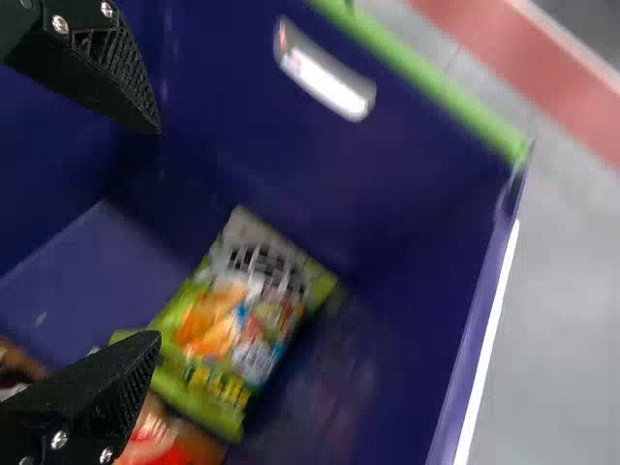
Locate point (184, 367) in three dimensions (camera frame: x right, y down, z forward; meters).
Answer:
(-0.132, 0.140, 0.386)

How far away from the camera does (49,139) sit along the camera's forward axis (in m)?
0.323

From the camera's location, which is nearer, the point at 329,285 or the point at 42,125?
the point at 42,125

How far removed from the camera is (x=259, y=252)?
0.453 m

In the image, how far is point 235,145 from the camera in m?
0.399

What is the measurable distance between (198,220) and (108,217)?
0.334 feet

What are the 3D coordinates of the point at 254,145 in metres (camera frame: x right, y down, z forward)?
(-0.060, -0.085, 0.385)

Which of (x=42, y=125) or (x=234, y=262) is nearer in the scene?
(x=42, y=125)

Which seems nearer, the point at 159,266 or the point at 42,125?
the point at 42,125

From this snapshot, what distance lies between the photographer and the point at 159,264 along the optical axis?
0.446 meters

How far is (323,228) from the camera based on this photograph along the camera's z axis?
0.418 metres

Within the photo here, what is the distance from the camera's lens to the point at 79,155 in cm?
36.9

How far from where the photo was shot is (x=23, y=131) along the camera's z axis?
29.5 centimetres

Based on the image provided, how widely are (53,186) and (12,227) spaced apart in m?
0.052

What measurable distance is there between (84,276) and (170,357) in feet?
0.448

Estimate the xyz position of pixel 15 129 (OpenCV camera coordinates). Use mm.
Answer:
(-227, -77, 286)

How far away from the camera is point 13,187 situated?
32.3cm

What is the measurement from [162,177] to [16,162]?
7.03 inches

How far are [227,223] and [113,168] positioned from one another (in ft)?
0.463

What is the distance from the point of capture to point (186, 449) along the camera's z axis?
366 millimetres

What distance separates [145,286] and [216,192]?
0.138 m
